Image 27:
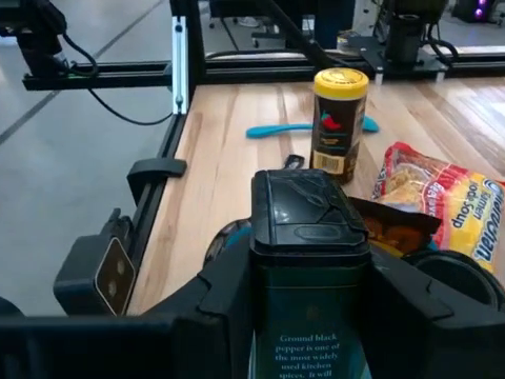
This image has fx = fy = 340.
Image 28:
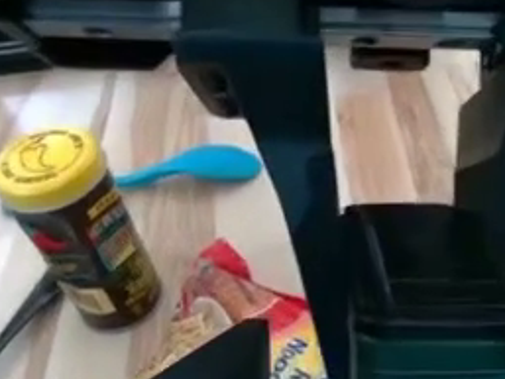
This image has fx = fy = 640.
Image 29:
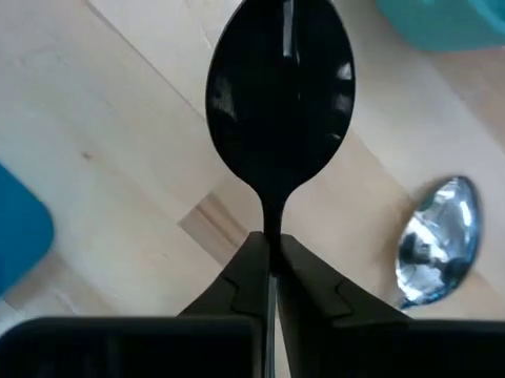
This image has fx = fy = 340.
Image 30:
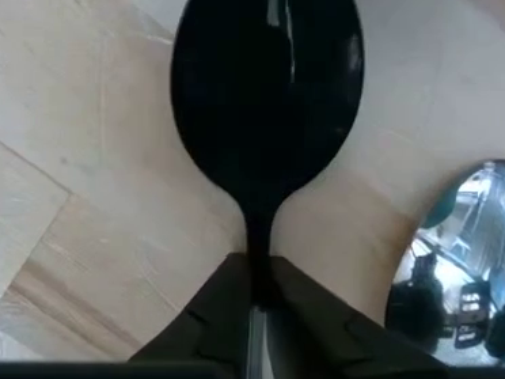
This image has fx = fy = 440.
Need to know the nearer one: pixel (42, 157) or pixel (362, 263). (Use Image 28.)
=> Pixel (362, 263)
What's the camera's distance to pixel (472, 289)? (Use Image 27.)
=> Approximately 12.8 centimeters
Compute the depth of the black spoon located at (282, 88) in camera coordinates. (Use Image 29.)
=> Approximately 9.2 centimeters
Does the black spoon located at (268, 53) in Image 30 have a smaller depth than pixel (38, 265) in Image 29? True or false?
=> True
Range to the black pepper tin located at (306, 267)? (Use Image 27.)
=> Approximately 8.2 centimeters
